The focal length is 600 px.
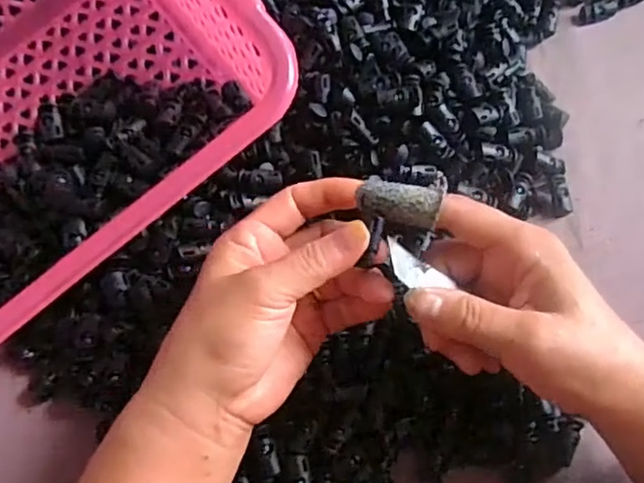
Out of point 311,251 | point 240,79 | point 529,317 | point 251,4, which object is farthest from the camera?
point 240,79

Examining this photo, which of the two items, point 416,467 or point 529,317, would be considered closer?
point 529,317

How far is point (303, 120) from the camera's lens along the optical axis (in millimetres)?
393

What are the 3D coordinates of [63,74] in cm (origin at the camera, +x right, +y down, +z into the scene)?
(-16.6, -10.9, 41.0)

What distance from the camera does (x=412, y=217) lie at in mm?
289

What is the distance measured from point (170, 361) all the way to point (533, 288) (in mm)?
166

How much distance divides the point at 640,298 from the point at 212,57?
0.314 metres

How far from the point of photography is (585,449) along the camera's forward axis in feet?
1.095

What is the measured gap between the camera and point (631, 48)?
439 millimetres

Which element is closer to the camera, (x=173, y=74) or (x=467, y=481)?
(x=467, y=481)

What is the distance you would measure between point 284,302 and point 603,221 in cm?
23.6

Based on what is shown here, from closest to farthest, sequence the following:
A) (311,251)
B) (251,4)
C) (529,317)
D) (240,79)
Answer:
(529,317) < (311,251) < (251,4) < (240,79)

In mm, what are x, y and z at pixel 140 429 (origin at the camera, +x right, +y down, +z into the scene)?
(-77, 82, 271)

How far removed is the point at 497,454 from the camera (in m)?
0.335

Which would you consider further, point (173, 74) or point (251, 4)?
point (173, 74)

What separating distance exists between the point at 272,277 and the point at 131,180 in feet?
0.429

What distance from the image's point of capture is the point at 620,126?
412 millimetres

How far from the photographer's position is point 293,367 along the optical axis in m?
0.308

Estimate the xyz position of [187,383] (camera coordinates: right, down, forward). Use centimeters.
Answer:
(-5.8, 6.2, 27.2)

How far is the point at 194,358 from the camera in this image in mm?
273

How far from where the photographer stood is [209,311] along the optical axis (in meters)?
0.273

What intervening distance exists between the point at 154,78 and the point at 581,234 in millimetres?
297

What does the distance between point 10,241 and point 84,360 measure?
0.087 m
